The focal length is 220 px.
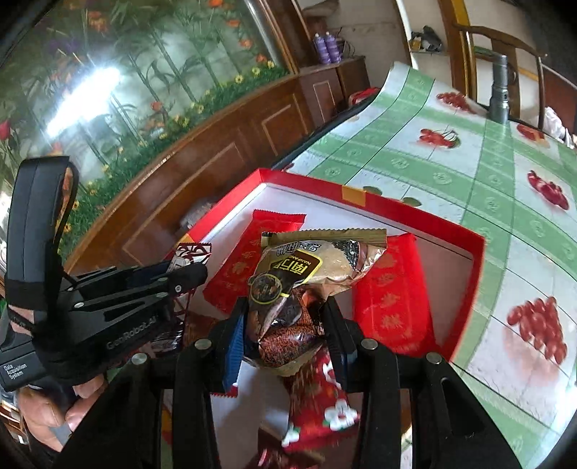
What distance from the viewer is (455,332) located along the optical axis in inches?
3.94

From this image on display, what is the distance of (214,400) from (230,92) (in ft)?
3.683

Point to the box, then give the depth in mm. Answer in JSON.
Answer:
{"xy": [390, 303], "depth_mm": 130}

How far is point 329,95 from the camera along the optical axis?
1100 mm

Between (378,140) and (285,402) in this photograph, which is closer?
(285,402)

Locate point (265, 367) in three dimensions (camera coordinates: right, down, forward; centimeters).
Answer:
(-0.9, 5.6, 9.1)

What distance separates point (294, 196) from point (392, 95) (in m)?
0.351

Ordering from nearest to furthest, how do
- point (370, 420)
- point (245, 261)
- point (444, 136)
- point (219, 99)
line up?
1. point (370, 420)
2. point (245, 261)
3. point (444, 136)
4. point (219, 99)

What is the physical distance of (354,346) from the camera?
7.1cm

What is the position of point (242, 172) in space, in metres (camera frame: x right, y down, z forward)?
(-0.209, -0.349, 1.025)

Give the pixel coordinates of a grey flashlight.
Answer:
(500,90)

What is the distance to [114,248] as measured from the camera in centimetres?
70.3

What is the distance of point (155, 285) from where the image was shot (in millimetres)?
116

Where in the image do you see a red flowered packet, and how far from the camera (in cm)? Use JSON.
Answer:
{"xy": [325, 408], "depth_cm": 9.7}

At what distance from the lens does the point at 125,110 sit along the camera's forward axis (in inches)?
23.43

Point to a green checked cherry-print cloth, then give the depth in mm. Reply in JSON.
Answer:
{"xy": [451, 159], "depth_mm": 214}

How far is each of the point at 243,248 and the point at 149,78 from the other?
951mm

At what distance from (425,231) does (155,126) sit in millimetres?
972

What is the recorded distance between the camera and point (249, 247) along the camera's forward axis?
0.202 m

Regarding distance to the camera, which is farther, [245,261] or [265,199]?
[265,199]

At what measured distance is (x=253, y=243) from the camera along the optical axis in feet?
0.670
